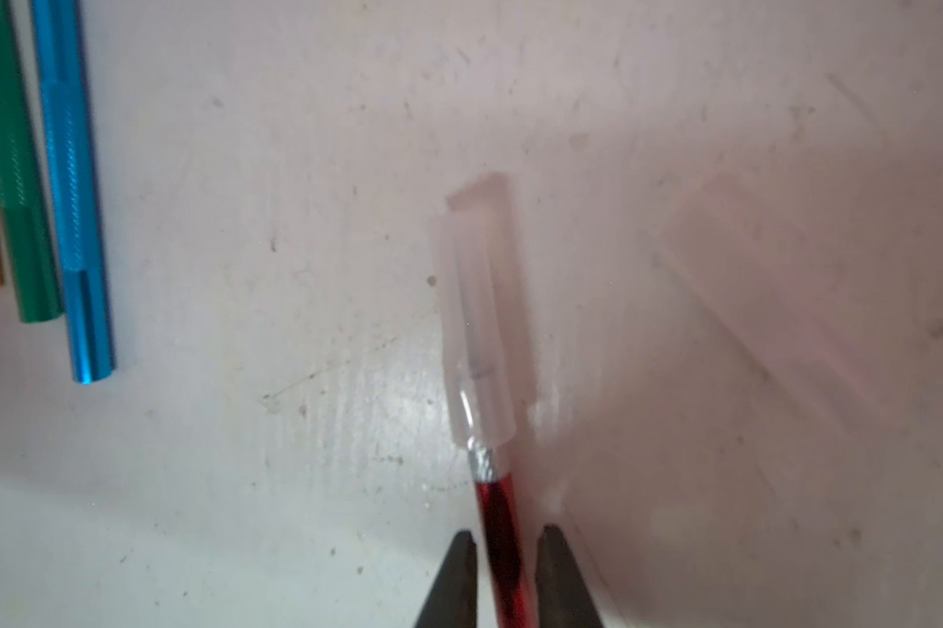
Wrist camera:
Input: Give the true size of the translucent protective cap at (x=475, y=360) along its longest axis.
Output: 4.6 cm.
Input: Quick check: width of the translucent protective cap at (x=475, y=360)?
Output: 1.2 cm.
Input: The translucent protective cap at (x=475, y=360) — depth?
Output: 9.8 cm.
